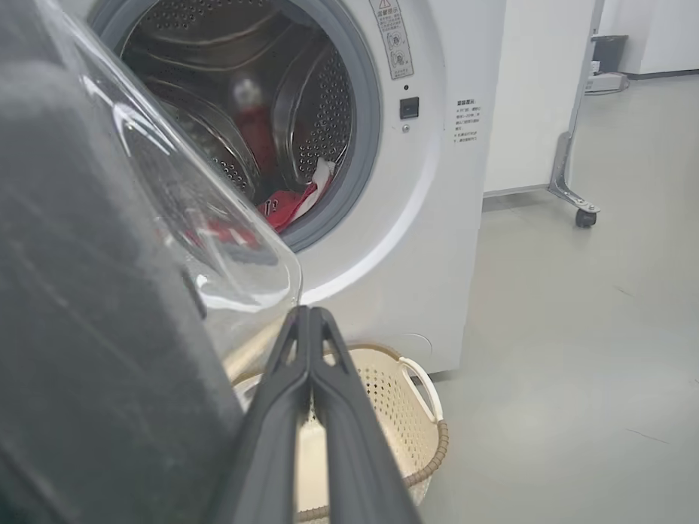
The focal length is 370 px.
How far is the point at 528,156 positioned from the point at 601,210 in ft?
0.946

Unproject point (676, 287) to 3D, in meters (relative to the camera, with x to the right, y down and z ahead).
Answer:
(0.697, 0.055, 0.848)

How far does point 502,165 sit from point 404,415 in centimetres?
86.9

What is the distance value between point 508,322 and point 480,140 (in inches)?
17.89

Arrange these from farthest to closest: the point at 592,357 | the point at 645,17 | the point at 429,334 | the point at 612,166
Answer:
1. the point at 645,17
2. the point at 612,166
3. the point at 592,357
4. the point at 429,334

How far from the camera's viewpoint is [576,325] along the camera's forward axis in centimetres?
76.0

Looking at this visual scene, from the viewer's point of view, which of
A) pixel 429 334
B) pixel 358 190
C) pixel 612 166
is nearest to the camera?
pixel 358 190

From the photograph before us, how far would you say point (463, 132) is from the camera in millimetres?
432

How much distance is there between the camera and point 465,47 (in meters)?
0.387

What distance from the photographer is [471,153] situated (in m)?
0.448

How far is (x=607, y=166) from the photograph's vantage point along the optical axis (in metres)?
1.505

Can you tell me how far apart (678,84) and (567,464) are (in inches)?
133.67

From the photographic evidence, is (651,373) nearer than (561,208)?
Yes

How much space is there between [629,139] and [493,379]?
167.9cm

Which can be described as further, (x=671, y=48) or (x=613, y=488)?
(x=671, y=48)

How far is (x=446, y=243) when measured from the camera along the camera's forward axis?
0.502 meters

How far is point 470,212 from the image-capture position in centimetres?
48.9

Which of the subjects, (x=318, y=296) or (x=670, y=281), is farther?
(x=670, y=281)

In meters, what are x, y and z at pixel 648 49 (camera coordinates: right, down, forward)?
(1.898, -1.359, 2.529)

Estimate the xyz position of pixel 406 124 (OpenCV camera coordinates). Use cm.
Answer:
(6.2, -15.6, 43.1)

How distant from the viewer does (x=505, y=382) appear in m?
0.645

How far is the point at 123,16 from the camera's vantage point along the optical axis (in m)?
0.325

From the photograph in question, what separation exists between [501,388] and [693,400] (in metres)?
0.280
